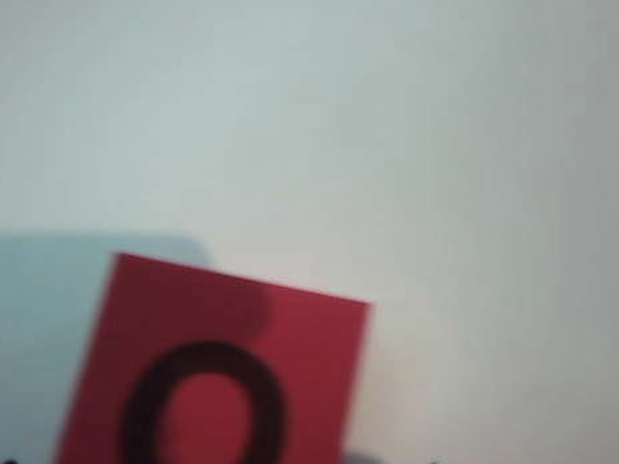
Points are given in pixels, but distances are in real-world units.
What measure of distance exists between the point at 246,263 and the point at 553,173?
0.294ft

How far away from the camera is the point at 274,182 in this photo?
16.7 centimetres

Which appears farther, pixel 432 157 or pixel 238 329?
pixel 432 157

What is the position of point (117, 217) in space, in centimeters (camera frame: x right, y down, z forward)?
(-5.2, -0.4, 16.1)

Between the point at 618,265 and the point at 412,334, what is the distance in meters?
0.060

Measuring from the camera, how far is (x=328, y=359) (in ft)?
0.355

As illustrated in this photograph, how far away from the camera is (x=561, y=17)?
0.183 m

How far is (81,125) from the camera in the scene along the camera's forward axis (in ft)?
0.542

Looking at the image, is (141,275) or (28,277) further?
(28,277)

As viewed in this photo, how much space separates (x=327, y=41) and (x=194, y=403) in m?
0.113

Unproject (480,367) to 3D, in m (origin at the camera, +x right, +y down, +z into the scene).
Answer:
(0.045, 0.036, 0.162)

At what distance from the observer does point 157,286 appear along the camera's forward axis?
10.8 cm

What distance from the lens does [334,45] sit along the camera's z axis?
6.92 inches

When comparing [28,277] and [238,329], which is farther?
[28,277]

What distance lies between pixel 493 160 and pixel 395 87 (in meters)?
0.035

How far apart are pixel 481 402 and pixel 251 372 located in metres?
0.080

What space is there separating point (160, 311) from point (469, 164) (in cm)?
10.2

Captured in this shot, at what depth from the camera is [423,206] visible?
16.9 cm

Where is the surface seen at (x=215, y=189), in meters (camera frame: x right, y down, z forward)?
(-0.026, -0.012, 0.165)

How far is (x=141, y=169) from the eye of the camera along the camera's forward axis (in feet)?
0.539

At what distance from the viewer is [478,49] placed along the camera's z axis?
0.179m
